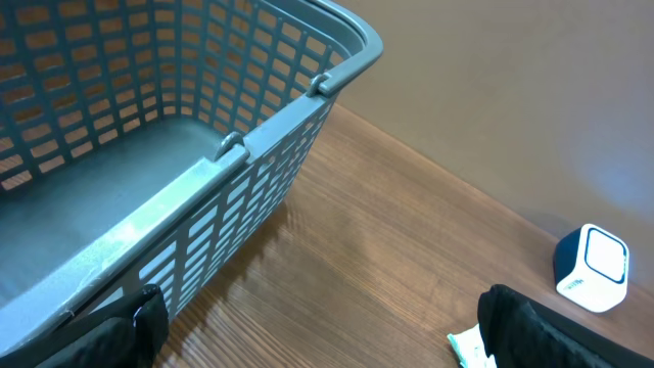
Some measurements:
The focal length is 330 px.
farther from camera (point column 258, row 288 vs point column 517, row 202):
point column 517, row 202
point column 258, row 288–point column 517, row 202 distance:
567 millimetres
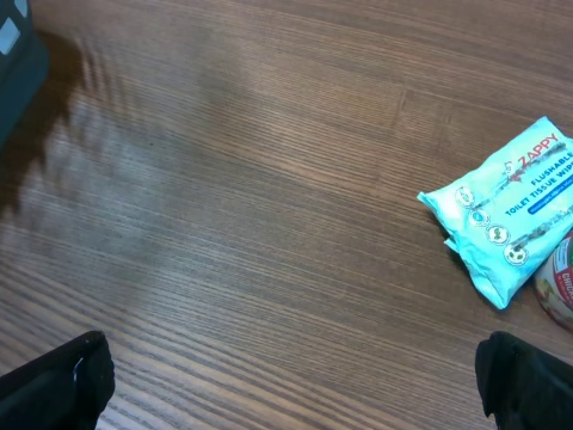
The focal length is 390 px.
point column 31, row 208–point column 432, row 112 distance:
300 millimetres
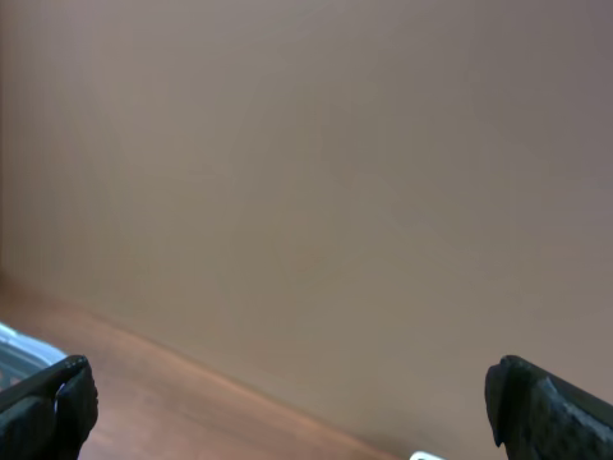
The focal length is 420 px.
point column 300, row 369–point column 408, row 28 distance:
551 millimetres
